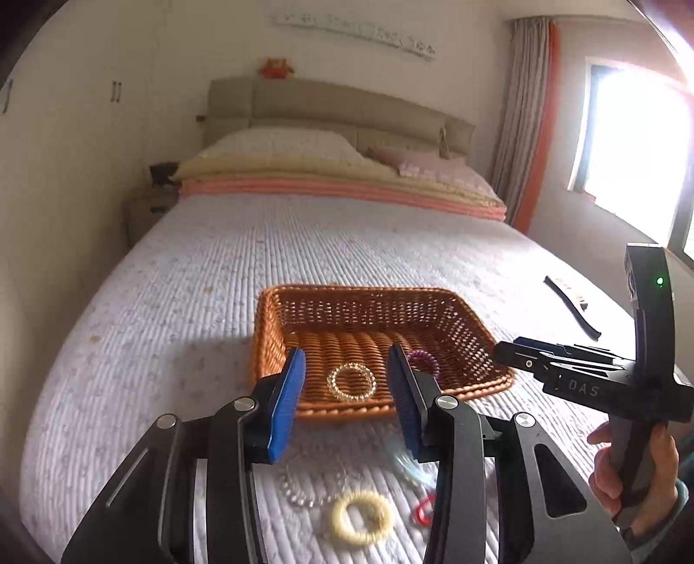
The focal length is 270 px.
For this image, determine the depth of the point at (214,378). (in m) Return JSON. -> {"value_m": 0.265}
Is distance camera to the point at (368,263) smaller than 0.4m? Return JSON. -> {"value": false}
